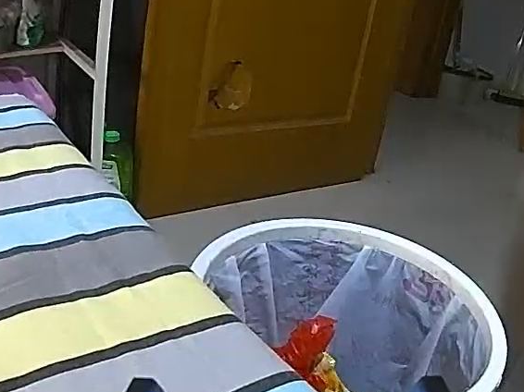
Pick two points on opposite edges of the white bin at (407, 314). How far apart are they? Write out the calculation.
True size ≈ 12.8 cm
Opposite edges: (330, 351), (396, 235)
Apparent size = sqrt((396 - 330)^2 + (351 - 235)^2) = 133 px
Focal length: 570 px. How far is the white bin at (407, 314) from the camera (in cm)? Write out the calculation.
Distance = focal length * true size / apparent size = 570 * 12.8 / 133 = 54.9 cm
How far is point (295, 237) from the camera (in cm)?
50.1
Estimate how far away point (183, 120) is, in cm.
127.8
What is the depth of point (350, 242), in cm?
51.1
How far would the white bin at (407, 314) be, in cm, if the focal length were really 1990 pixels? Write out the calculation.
Distance = focal length * true size / apparent size = 1990 * 12.8 / 133 = 191.5 cm
